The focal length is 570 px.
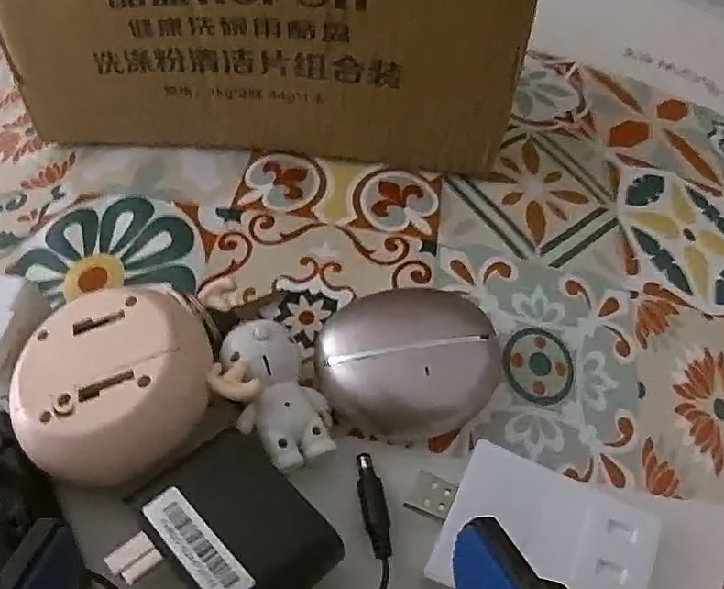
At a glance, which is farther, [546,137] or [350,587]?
[546,137]

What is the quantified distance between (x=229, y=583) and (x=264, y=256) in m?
0.14

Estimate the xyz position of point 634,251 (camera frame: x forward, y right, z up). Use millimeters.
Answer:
(251, 132, 24)

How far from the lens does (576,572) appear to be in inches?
5.92

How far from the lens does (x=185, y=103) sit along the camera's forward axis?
0.778ft

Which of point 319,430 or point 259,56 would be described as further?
point 259,56

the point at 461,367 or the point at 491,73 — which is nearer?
the point at 461,367

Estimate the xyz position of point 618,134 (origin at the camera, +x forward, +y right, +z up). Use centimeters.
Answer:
(30.5, 15.5, 9.8)

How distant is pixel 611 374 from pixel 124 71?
0.24 m

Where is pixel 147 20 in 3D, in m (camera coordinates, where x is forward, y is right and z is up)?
(0.200, -0.081, 0.115)

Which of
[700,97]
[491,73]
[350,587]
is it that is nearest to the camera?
[350,587]

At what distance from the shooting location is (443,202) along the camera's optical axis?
25.5 cm

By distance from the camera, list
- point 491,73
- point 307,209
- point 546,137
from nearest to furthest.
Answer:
point 491,73, point 307,209, point 546,137

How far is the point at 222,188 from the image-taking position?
0.825ft

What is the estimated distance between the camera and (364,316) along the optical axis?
0.19m

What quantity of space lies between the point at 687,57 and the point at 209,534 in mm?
498

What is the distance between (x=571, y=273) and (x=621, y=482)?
9.2 cm

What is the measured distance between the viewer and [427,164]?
0.26m

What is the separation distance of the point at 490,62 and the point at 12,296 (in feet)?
0.65

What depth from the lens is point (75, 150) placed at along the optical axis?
10.40 inches

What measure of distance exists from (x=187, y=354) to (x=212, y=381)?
12 mm

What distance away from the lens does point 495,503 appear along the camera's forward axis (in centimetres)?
16.2

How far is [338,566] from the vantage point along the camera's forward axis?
161 mm
